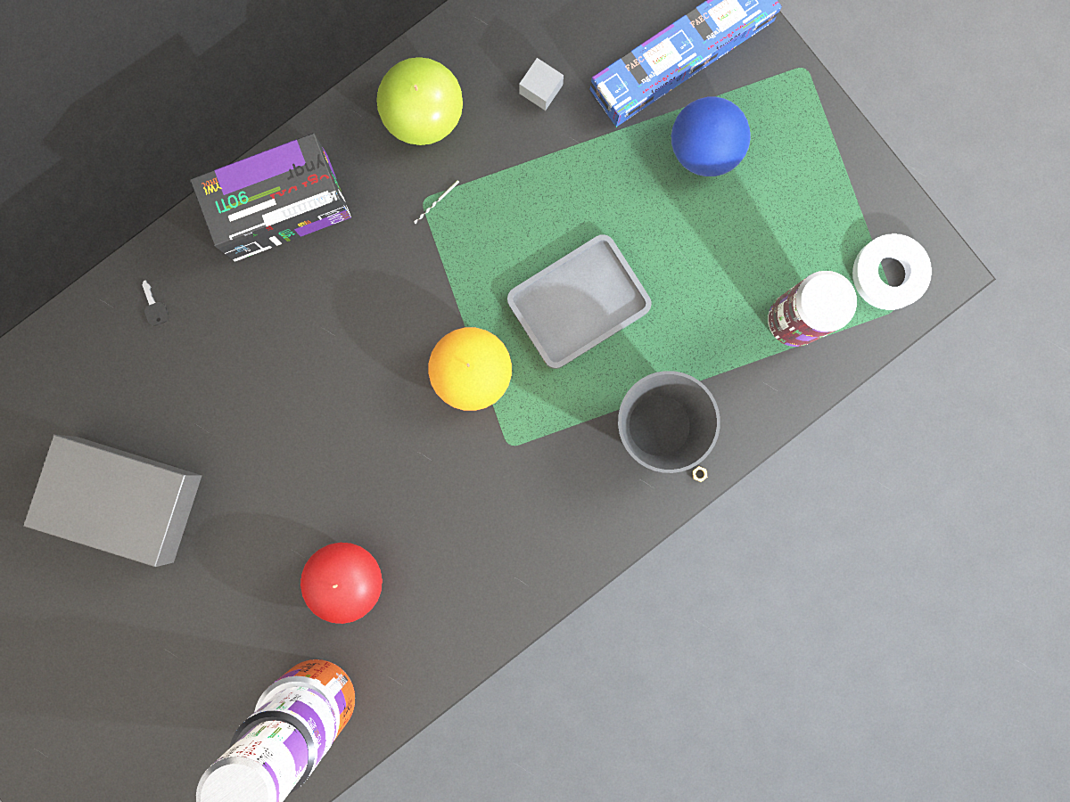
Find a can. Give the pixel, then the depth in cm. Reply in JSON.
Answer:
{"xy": [812, 308], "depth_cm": 109.3}

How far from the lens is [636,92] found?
1200 millimetres

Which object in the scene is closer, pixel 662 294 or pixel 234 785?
pixel 234 785

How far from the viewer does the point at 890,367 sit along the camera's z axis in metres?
1.892

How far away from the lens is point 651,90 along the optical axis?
120.0 cm

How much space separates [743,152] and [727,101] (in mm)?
50

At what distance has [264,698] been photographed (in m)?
1.093

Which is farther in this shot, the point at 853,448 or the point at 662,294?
the point at 853,448

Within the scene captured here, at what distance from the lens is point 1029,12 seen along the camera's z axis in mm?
1927

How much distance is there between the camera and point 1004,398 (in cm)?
189.0

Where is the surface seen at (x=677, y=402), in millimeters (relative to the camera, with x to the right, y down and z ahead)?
(136, 1, 1218)

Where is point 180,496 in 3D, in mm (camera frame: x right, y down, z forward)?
(-324, 88, 1160)

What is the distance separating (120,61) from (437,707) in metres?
0.681

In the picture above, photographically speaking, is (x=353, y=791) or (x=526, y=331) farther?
(x=353, y=791)

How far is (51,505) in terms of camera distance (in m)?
1.150

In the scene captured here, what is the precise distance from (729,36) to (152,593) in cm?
76.1

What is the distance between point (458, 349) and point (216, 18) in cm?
42.4

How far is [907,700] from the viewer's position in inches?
73.28
